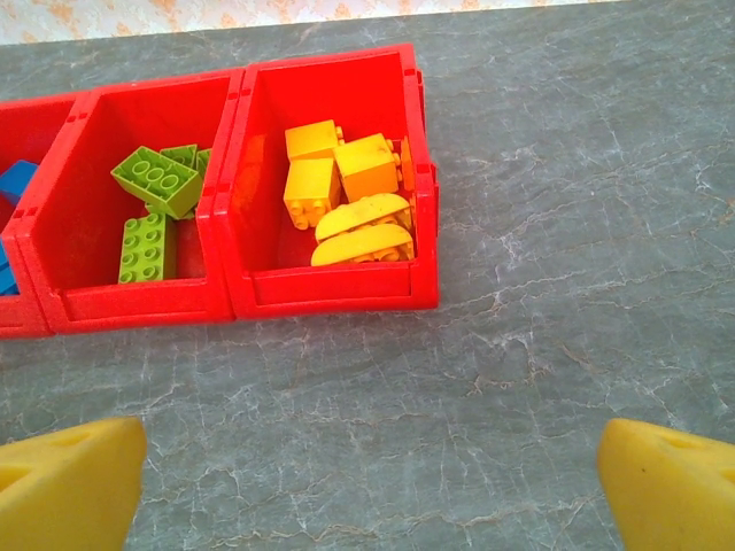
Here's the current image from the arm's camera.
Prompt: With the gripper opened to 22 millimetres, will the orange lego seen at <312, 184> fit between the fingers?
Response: No

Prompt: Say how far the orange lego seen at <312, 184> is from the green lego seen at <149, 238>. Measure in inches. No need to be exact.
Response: Roughly 5 inches

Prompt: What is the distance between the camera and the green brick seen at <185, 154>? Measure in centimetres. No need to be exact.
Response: Roughly 36 centimetres

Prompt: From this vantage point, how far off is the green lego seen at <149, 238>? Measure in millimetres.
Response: Roughly 318 millimetres

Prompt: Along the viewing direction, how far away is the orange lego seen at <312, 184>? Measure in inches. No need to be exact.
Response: Roughly 12 inches

